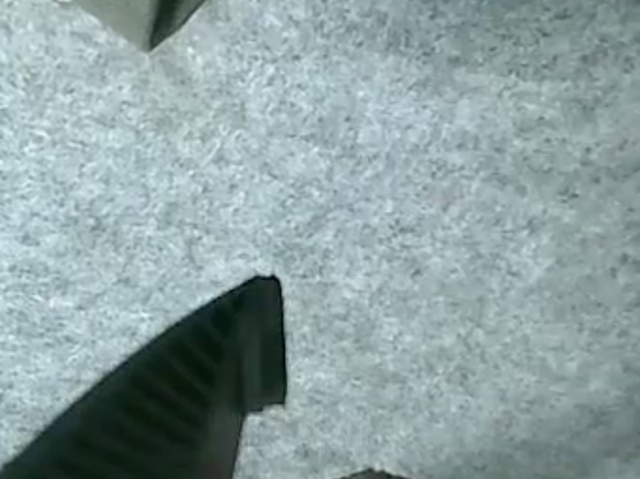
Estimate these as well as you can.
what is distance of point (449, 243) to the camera 8.0 inches
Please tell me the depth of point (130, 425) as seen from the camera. 4.0 inches
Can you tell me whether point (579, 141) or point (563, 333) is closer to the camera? point (579, 141)
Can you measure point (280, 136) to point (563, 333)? 3.6 inches
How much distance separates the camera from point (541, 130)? 7.4 inches
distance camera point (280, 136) 7.4 inches
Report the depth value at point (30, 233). 7.9 inches
